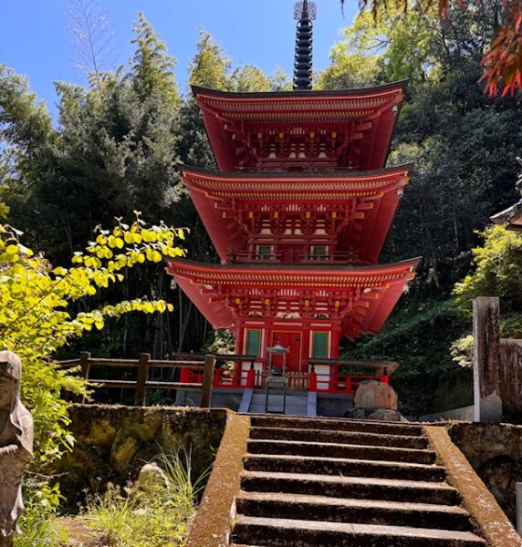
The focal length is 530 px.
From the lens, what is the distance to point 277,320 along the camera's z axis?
42.4 ft

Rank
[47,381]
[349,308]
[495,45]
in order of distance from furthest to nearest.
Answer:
[349,308] > [47,381] > [495,45]

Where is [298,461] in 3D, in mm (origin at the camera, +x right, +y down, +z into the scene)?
(405, 2015, 5660)

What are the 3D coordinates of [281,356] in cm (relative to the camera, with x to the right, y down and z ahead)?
(50, 204, 1294)

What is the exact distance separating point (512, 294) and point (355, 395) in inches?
285

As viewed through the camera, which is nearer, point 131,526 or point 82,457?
point 131,526

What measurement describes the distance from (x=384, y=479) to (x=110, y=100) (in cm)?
2046

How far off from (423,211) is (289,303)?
12.7m

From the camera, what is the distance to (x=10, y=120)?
2206 centimetres

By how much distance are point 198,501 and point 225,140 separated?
1098 centimetres

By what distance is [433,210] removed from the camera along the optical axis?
75.4ft

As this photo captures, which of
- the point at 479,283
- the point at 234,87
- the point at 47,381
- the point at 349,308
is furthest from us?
the point at 234,87

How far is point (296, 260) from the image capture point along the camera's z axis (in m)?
13.5

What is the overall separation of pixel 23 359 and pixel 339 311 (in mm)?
8984

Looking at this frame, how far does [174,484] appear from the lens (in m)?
6.11

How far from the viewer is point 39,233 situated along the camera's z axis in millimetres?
20328

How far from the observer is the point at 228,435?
20.2 feet

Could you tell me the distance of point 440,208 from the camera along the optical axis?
22.5 meters

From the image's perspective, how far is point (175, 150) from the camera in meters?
23.1

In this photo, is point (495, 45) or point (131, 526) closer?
point (495, 45)

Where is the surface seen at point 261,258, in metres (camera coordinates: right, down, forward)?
(0.01, -0.38, 13.46)

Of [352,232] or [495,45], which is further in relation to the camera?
[352,232]

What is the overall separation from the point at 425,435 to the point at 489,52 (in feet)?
17.0
